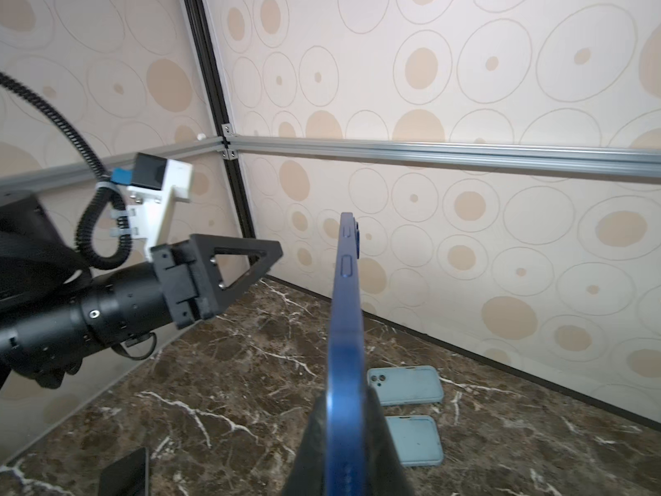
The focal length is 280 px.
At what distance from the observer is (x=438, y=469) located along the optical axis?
17.52 inches

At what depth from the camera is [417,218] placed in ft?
1.962

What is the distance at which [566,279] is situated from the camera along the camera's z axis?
1.566 ft

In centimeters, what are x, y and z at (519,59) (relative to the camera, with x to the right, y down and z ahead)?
(27.9, -26.0, 38.9)

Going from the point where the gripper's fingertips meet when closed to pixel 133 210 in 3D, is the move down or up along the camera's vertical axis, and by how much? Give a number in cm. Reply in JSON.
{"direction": "up", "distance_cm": 8.1}

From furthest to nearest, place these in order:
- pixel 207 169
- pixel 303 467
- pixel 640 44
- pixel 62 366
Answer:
pixel 207 169, pixel 640 44, pixel 62 366, pixel 303 467

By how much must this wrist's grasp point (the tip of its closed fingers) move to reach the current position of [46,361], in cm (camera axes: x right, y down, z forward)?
(-21.1, 2.7, 12.1)

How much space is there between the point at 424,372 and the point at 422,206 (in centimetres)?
33.5

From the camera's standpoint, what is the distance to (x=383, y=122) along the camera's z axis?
0.548m

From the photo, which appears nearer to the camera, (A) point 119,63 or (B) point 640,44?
(B) point 640,44

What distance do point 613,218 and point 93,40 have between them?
0.974 metres

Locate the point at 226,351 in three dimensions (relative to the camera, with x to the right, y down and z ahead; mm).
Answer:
(-254, 239, 705)

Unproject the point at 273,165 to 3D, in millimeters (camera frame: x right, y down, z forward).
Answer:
(-155, -211, 774)

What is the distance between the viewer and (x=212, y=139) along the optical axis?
77.6 centimetres

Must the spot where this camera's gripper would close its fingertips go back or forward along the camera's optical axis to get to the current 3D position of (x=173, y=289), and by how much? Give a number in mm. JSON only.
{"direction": "forward", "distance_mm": 130}

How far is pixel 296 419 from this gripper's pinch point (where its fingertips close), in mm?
522

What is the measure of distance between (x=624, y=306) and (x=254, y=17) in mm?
891

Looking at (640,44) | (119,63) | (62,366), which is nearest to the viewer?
(62,366)

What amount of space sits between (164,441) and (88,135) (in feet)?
1.892

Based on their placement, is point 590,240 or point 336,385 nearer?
point 336,385

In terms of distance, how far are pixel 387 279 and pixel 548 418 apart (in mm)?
403

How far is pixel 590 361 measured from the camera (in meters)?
0.509

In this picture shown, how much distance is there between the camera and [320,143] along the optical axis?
625 millimetres

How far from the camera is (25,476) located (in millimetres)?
517

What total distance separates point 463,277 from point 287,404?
44.8cm

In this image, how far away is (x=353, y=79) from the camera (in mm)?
545
